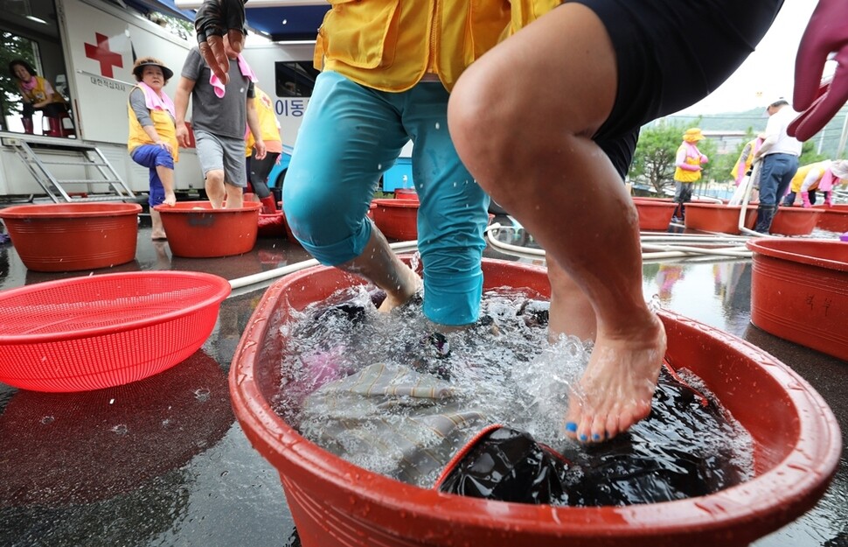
Please tell me the depth of the woman wearing hat at (153,134) as seen from the camera. A rough figure will do. -> About 396 centimetres.
If you stretched a string from the woman wearing hat at (153,134) straight to the surface at (405,77), how long would it be? A rough figure will do. -> About 333 centimetres.
Distance between the surface at (487,85) and the surface at (636,400) please
A rough figure will do. -> About 74 centimetres.
